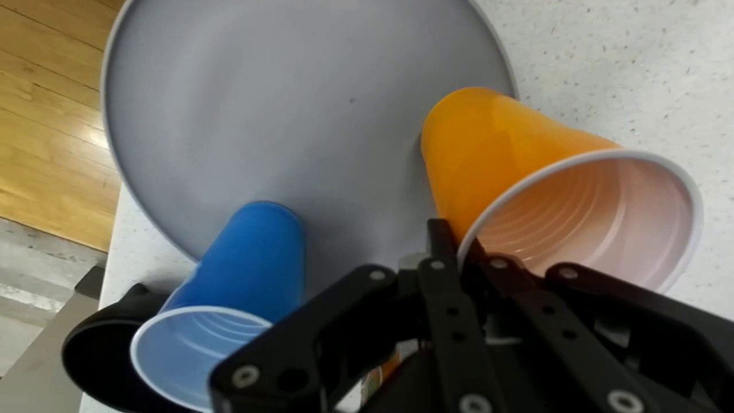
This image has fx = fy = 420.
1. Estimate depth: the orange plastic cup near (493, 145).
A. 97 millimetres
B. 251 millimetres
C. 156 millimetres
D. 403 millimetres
C
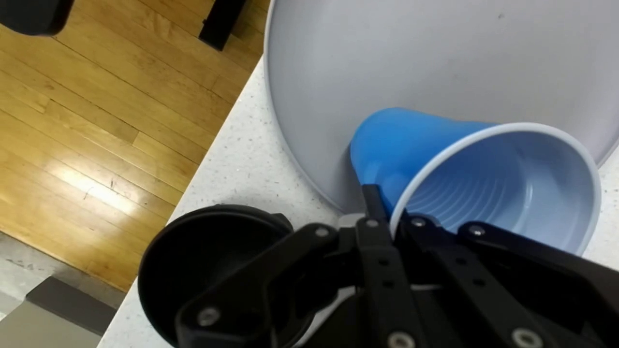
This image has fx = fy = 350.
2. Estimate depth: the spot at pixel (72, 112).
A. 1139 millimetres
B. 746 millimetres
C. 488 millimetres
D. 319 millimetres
A
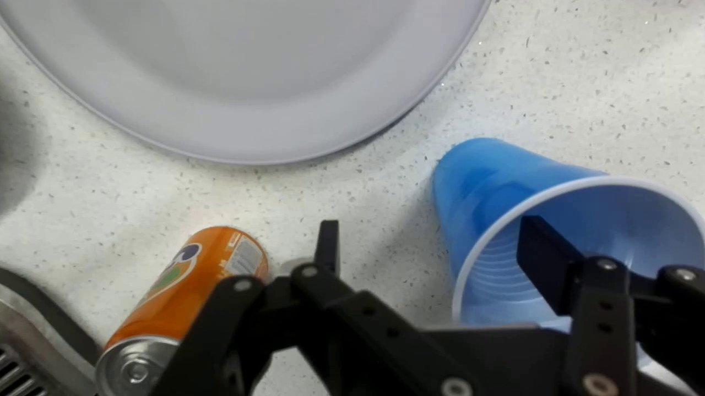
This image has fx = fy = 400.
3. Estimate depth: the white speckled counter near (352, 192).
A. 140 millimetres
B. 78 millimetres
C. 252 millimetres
C
